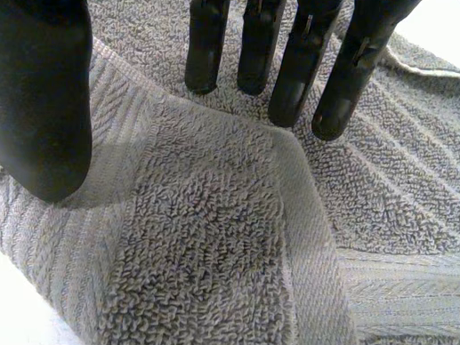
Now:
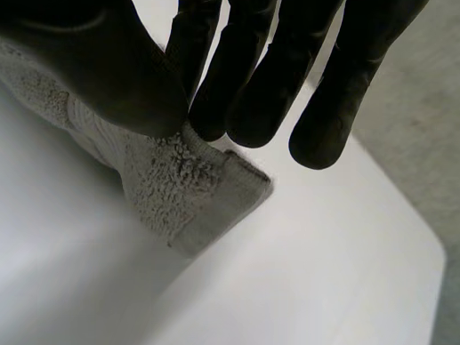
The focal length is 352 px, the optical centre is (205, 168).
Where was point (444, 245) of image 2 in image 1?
out of view
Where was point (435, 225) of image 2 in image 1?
out of view
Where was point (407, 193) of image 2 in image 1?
out of view
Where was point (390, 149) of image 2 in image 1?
out of view
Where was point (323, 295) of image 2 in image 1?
out of view
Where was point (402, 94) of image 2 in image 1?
out of view
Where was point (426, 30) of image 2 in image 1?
out of view
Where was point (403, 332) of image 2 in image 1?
out of view
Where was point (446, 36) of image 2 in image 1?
out of view
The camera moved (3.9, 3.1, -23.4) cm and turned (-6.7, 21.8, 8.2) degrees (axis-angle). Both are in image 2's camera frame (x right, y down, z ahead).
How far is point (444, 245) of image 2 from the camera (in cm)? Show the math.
Same point in image 1: out of view, so can't triangulate
Depth by eye ≈ 70.4 cm
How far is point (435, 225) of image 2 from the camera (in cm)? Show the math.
Same point in image 1: out of view, so can't triangulate
Depth by eye ≈ 70.3 cm
